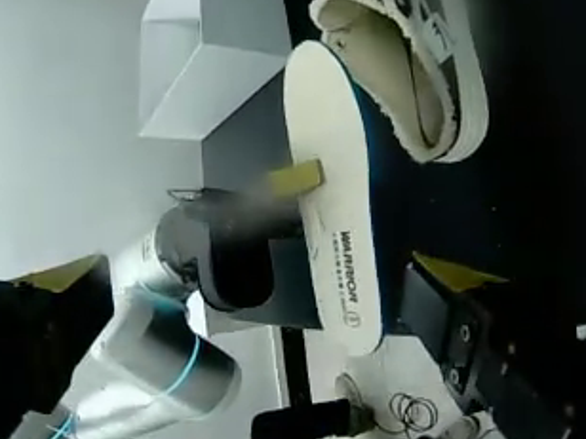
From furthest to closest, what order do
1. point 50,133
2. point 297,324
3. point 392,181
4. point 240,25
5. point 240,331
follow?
point 240,331
point 50,133
point 297,324
point 240,25
point 392,181

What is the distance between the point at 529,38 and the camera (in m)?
0.254

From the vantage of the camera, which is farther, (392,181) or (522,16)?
(392,181)

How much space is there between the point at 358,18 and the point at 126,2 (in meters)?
1.778

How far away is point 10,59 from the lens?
4.256ft

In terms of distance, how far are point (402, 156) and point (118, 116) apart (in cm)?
148.6

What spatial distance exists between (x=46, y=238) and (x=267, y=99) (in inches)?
46.98

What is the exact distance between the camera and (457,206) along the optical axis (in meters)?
0.338

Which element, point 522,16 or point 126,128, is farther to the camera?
point 126,128

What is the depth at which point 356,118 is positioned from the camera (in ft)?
0.842

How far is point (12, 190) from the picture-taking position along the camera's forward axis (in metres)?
1.278

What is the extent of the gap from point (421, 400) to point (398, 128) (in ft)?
4.282

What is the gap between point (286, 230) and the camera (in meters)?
0.386

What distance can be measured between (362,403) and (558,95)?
1.605 m

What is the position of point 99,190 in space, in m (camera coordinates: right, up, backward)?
(-0.769, 0.087, -1.477)

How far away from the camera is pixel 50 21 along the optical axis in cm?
140.3

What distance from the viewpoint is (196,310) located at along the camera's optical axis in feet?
4.330

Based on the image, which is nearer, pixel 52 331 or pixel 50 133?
pixel 52 331

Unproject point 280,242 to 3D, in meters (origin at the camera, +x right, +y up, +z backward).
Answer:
(-0.018, -0.034, -0.592)

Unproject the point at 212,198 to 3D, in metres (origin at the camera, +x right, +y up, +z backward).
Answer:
(-0.070, 0.018, -0.347)

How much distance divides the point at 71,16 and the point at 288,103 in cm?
172.3

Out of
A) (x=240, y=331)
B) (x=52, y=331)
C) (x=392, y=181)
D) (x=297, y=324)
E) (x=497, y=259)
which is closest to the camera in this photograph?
(x=52, y=331)

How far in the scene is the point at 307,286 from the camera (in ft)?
1.784
